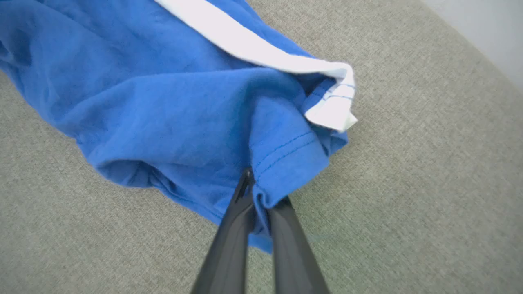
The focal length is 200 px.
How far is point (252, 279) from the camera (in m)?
0.123
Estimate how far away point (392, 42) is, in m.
0.160
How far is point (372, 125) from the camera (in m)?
0.142
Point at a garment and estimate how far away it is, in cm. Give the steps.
Pixel: (99, 49)
Edges: (122, 184), (193, 29)
Size in the image = sqrt((193 - 122)^2 + (184 - 29)^2) = 170 px
Actual size: about 10.6 cm
Depth = focal length * actual size / size in the image = 200 * 10.6 / 170 = 12.5 cm
